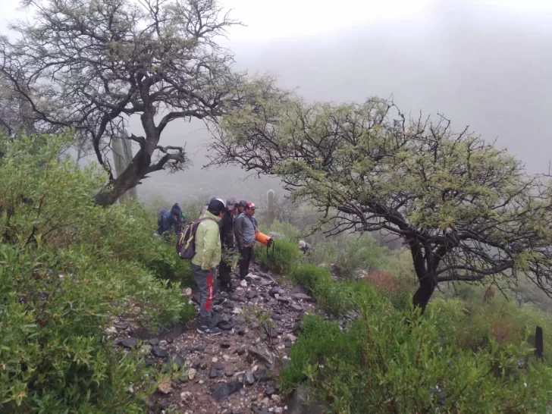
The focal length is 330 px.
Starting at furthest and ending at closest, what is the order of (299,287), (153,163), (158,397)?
(153,163) → (299,287) → (158,397)

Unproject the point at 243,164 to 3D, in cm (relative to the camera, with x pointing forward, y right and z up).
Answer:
(714, -71, 93)

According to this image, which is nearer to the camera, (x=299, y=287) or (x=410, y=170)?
(x=410, y=170)

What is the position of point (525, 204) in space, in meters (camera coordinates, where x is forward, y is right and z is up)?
(4.79, 3.62, 0.04)

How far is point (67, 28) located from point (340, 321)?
893 cm

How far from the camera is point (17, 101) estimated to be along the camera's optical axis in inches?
405

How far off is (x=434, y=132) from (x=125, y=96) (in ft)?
24.8

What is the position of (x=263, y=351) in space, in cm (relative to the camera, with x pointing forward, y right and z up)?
(425, -16, -186)

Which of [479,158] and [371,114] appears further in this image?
[371,114]

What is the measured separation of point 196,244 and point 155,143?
16.6 feet

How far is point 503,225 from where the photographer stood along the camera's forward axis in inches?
177

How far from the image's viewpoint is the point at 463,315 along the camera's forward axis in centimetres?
884

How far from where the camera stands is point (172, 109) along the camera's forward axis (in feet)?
31.3

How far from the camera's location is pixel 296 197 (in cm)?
504

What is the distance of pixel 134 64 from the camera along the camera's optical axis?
7844 millimetres

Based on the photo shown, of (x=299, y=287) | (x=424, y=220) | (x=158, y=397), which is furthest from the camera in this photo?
(x=299, y=287)

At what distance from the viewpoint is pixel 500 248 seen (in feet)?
14.9

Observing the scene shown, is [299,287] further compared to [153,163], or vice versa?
[153,163]

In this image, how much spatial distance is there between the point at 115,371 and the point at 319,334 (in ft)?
8.71

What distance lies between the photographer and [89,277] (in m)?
2.12

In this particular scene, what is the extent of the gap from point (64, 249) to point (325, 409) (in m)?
2.49

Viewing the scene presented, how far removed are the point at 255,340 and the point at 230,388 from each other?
958 mm

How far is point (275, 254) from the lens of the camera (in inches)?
303
